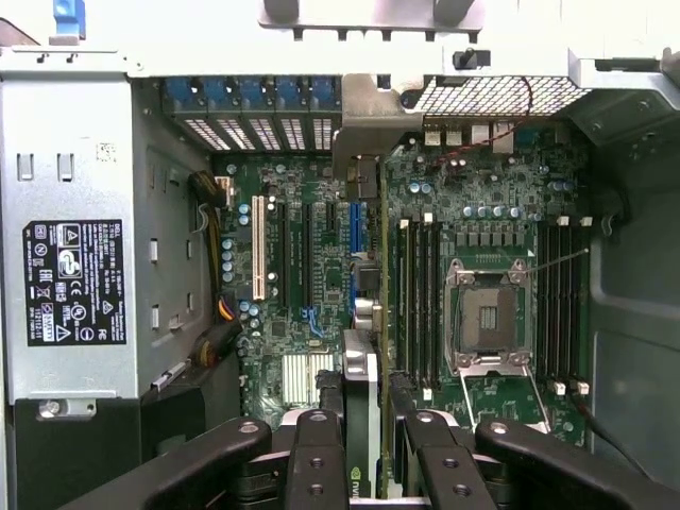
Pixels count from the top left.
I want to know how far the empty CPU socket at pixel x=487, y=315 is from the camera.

36.4 centimetres

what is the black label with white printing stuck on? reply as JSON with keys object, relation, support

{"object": "black label", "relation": "on", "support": "silver metal panel"}

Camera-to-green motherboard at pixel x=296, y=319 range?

36.0 centimetres

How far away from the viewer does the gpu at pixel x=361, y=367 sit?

13.8 centimetres

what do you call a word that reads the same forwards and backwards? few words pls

A palindrome

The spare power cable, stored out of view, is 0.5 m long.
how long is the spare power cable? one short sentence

The spare power cable is 0.5 m long.

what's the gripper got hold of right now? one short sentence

The gripper is at the end of a graphics card seen edge-on.

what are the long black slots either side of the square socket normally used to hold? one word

Memory

